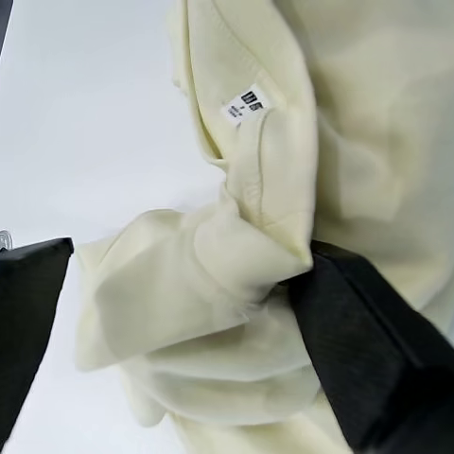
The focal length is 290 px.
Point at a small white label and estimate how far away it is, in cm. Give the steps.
Location: (249, 101)
Opposite edges: (228, 118), (263, 94)
Span in the image = √((263 − 228)² + (118 − 94)²) = 42 px
Actual span ≈ 1.5 cm
Distance = focal length × actual span ÷ span in the image = 290 × 1.5 ÷ 42 = 10.4 cm
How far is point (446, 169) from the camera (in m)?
0.090
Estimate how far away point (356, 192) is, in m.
0.093
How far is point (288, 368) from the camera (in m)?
0.086
